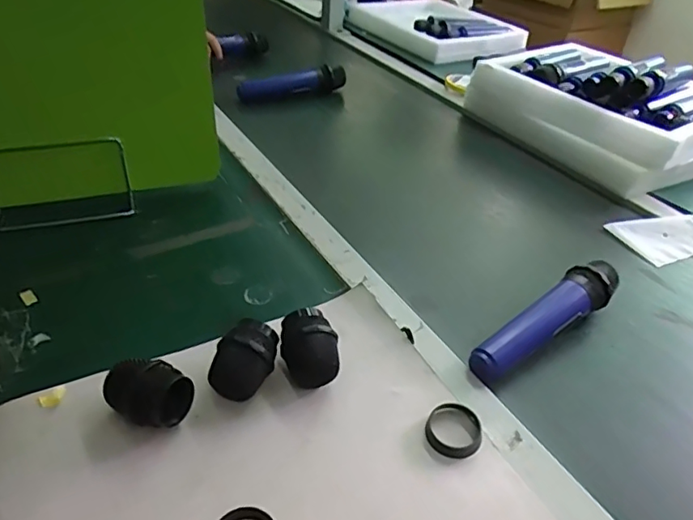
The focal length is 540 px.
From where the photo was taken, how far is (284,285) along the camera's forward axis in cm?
55.9

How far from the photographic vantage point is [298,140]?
41.44 inches

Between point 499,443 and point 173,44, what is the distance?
0.453 meters

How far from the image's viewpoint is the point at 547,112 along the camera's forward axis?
31.65 inches

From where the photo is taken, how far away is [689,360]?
53.9cm

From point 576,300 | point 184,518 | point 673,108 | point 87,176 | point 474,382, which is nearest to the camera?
point 184,518

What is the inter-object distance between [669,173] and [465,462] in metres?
0.578

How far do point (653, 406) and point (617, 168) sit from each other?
361 millimetres

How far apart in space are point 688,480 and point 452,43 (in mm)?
952

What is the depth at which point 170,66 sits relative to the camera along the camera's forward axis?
570 mm

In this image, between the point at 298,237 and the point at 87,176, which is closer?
the point at 298,237

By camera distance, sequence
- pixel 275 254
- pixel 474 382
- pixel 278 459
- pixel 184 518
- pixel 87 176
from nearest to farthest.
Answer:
pixel 184 518 < pixel 278 459 < pixel 474 382 < pixel 275 254 < pixel 87 176

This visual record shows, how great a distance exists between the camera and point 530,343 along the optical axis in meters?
0.501

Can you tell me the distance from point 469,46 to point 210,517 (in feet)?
3.695

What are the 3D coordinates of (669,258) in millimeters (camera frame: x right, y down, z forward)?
(394, -1, 663)

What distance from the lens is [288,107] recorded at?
98.8 cm

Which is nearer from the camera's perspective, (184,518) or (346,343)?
(184,518)

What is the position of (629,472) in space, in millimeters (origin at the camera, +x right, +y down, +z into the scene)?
(264, 198, 507)

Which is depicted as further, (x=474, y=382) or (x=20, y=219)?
(x=20, y=219)

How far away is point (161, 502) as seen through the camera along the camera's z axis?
0.370 meters

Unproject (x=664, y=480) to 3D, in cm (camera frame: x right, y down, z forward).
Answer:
(29.3, 20.3, 50.2)

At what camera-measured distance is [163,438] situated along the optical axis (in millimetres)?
415
